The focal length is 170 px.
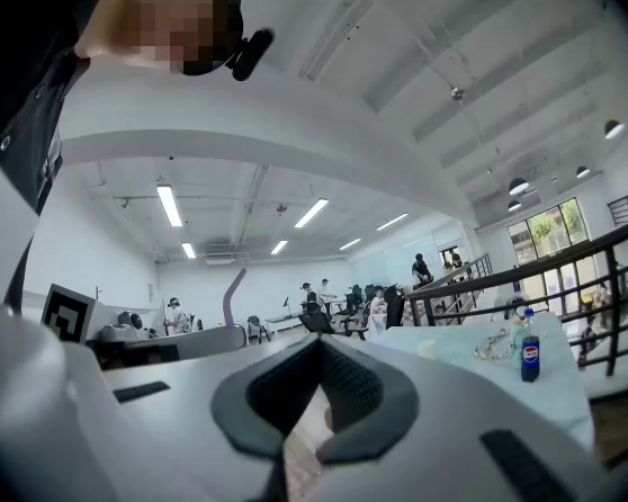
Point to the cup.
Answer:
(427, 349)

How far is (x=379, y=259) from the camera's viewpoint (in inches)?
235.95

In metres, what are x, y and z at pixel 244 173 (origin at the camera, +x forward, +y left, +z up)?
(2.861, 1.263, 1.393)

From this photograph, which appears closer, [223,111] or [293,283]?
[223,111]

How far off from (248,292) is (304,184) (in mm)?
4205

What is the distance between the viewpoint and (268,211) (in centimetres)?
464.5

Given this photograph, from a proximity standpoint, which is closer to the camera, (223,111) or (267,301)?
(223,111)

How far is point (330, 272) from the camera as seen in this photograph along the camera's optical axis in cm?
666.5

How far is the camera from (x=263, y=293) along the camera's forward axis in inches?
236.19

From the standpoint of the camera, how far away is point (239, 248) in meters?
5.900

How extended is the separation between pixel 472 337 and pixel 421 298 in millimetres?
585

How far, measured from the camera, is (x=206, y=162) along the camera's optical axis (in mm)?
2365

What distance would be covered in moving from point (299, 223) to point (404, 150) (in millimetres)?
2608

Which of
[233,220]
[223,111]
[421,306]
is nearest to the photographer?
[223,111]

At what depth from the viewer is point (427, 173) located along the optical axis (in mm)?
2586

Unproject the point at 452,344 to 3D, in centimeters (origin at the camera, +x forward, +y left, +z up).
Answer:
(70.2, -76.7, -52.7)

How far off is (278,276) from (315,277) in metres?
1.417

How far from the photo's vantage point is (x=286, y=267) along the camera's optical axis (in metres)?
6.470
